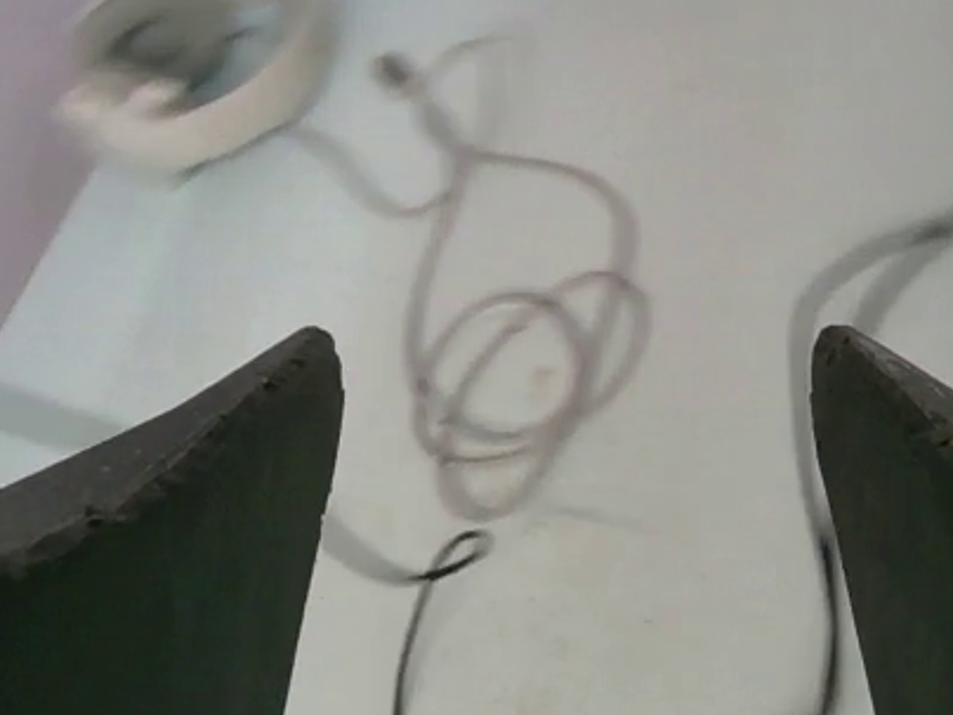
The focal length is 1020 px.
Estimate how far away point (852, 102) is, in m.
0.538
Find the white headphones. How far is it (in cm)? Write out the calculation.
Location: (154, 31)
Edge pixels: (61, 98), (330, 36)
Apparent span = sqrt((330 - 61)^2 + (98 - 36)^2) = 276 px
Actual span: about 19.7 cm
Distance = focal length * actual span / apparent span = 1020 * 19.7 / 276 = 72.8 cm
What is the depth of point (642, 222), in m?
0.563
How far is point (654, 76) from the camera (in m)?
0.609
